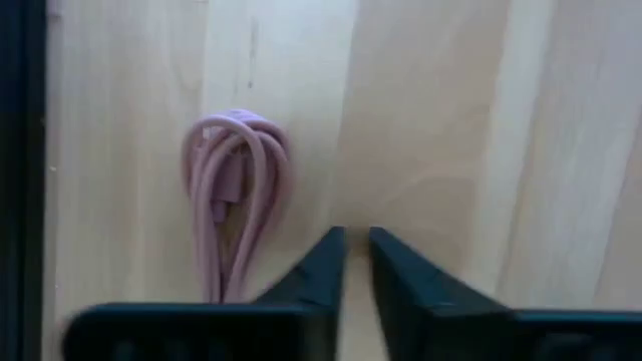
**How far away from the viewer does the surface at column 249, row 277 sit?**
9.7 cm

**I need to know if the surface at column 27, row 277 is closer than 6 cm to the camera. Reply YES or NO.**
NO

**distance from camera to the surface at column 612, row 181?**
9.5 cm

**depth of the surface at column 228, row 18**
9.3 cm

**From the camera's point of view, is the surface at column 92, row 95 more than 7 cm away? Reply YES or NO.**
YES

